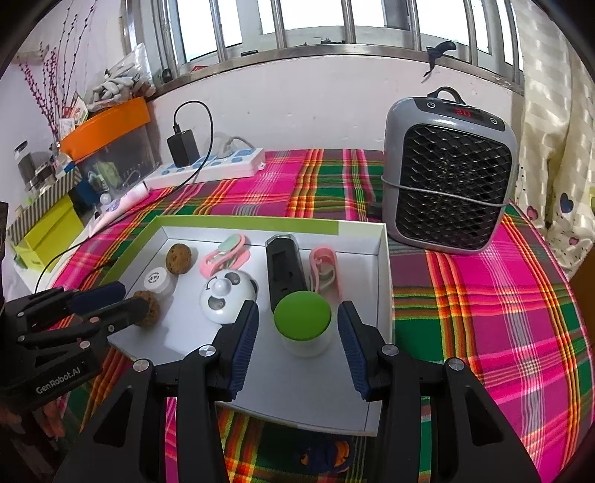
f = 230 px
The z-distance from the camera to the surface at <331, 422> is four inches.
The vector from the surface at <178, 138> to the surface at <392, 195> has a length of fifteen inches.
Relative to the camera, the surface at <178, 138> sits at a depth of thirteen inches.
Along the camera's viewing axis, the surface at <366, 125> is sixteen inches out.
